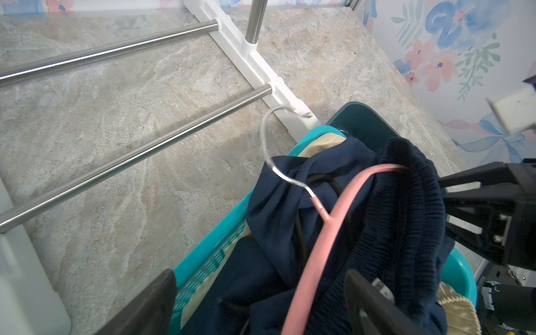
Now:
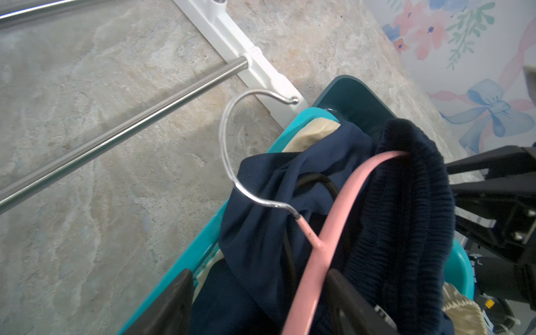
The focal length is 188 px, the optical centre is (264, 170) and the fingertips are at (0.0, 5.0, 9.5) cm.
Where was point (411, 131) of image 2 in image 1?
[408, 147]
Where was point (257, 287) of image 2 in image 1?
[274, 253]
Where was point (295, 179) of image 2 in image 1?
[305, 176]
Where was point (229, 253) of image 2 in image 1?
[255, 223]
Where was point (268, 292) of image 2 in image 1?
[283, 256]
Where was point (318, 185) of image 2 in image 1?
[325, 184]
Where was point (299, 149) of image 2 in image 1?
[311, 155]
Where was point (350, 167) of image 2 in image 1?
[354, 172]
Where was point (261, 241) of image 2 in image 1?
[279, 217]
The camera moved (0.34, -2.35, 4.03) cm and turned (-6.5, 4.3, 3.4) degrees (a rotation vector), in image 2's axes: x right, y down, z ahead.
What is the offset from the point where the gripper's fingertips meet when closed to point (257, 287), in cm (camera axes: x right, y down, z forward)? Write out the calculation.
In image 1: (274, 253)
Lens distortion: small
Corrected for the turn = (274, 253) rotated by (6.5, -4.3, -3.4) degrees = (264, 228)
Parallax in y = 228 - 287 = -59 px
Pixels from centre = 228 - 170 = 58 px
Depth = (focal length * move down - pixels from centre * move ahead) / parallax = (188 * (-2.35) - 58 * 4.03) / (-59) = (-441.8 - 233.74) / (-59) = -675.54 / (-59) = 11.4 cm
Right of the camera ~ -0.4 cm
Down from the camera ~ 6.6 cm
Offset = (right, down, depth) - fingertips = (-0.4, 6.6, 11.4) - (0.0, 5.0, 9.5) = (-0.4, 1.6, 1.9) cm
Would closing now pinch that exact spot? no
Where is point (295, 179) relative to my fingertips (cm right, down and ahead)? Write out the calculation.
In image 1: (305, 176)
Lens distortion: small
Corrected for the turn = (305, 176) rotated by (6.5, -4.3, -3.4) degrees = (290, 153)
Parallax in y = 153 - 179 = -26 px
Pixels from centre = 153 - 170 = -17 px
Depth = (focal length * move down - pixels from centre * move ahead) / parallax = (188 * (-2.35) - (-17) * 4.03) / (-26) = (-441.8 - (-68.51)) / (-26) = -373.29 / (-26) = 14.4 cm
Right of the camera = (x - centre x) * depth / focal length = (295 - 264) * 14.4 / 188 = 2.4 cm
Down from the camera = (y - centre y) * depth / focal length = (179 - 170) * 14.4 / 188 = 0.7 cm
Offset = (right, down, depth) - fingertips = (2.4, 0.7, 14.4) - (0.0, 5.0, 9.5) = (2.4, -4.3, 4.9) cm
Would closing now pinch that exact spot? no
